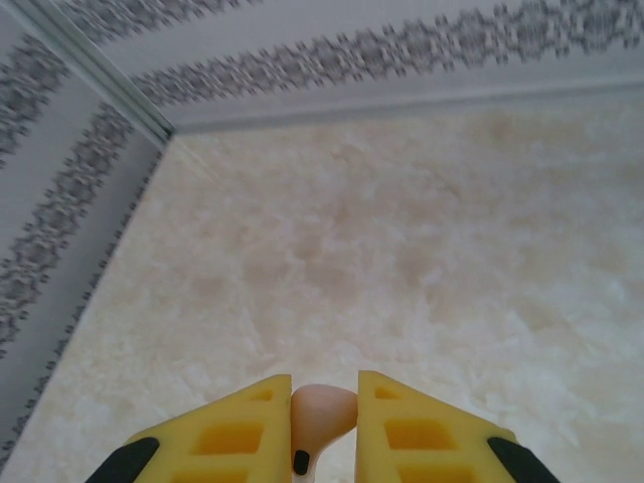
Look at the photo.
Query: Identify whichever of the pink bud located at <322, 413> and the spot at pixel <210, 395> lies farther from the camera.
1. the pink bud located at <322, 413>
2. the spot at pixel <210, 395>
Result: 2
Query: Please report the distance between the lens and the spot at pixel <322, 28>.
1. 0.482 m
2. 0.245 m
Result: 1
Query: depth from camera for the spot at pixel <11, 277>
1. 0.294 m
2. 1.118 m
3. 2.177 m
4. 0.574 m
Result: 4
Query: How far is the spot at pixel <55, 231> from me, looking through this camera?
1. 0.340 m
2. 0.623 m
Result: 2
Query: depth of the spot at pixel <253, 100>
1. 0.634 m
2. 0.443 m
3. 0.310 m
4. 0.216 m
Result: 1
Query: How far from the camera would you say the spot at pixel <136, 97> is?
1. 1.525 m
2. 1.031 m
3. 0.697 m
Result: 3
